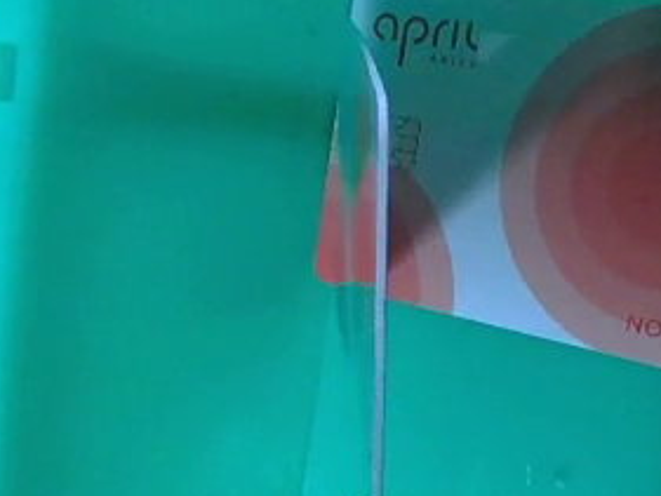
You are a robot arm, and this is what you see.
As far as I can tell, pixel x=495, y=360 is 16 centimeters from the camera.
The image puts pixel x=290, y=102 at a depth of 15 centimeters.
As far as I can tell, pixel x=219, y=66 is 13 centimeters from the camera.
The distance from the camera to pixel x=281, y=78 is 15 centimeters.
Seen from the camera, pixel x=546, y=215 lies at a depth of 15 centimeters.
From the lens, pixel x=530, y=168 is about 15 centimeters away.
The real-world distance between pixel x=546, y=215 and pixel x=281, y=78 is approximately 5 centimeters.
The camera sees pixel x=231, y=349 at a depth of 15 centimeters.
